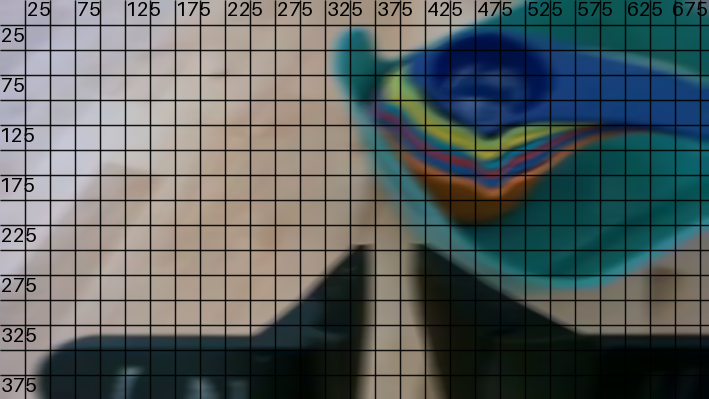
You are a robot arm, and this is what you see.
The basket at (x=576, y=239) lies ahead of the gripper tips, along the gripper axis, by 7.1 cm.
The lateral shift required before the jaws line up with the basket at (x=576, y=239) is 10.4 cm right.
